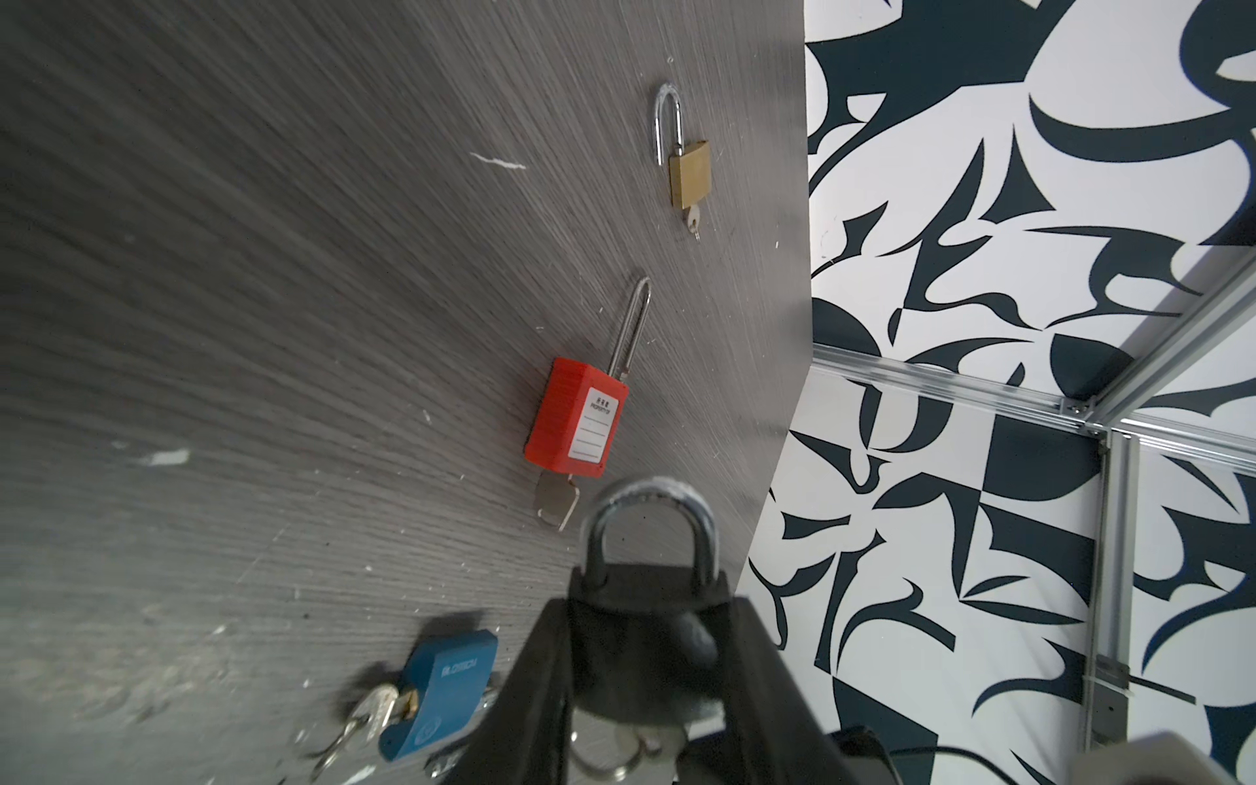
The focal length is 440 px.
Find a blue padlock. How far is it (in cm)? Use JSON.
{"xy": [447, 672], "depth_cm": 16.8}
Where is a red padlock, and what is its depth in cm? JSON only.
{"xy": [582, 404], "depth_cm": 19.2}
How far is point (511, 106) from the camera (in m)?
0.153
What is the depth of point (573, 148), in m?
0.182
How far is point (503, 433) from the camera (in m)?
0.184
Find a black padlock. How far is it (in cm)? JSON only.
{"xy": [643, 609], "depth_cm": 8.0}
